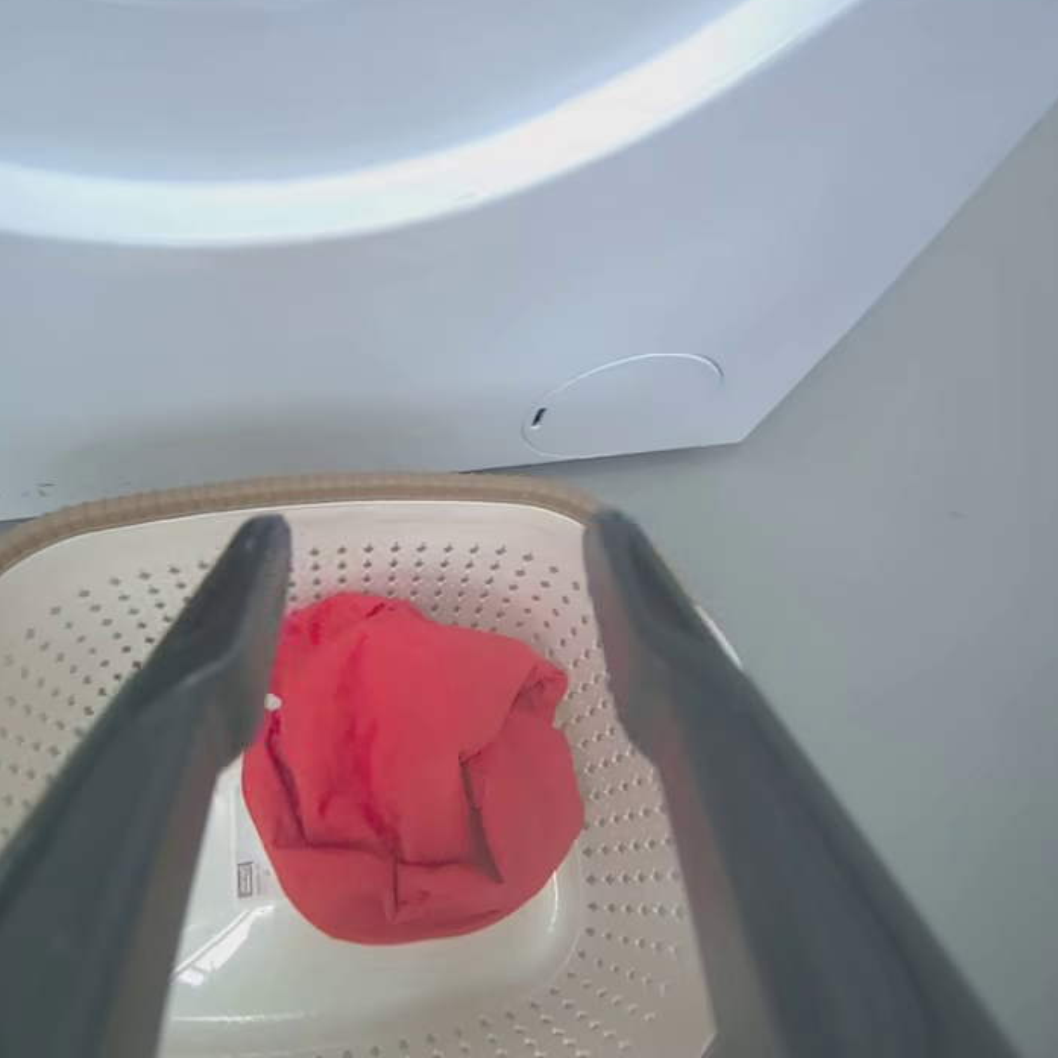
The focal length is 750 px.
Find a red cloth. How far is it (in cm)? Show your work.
Position in the image: (407, 764)
Edges: (367, 943), (462, 628)
Apparent size = sqrt((462 - 367)^2 + (943 - 628)^2) = 329 px
Actual size: about 14.4 cm
Distance = focal length * actual size / apparent size = 750 * 14.4 / 329 = 32.8 cm
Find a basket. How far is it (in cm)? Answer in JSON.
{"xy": [569, 984], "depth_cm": 33.7}
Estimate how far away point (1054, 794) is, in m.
0.44
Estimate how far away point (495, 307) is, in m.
0.33
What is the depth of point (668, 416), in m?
0.44
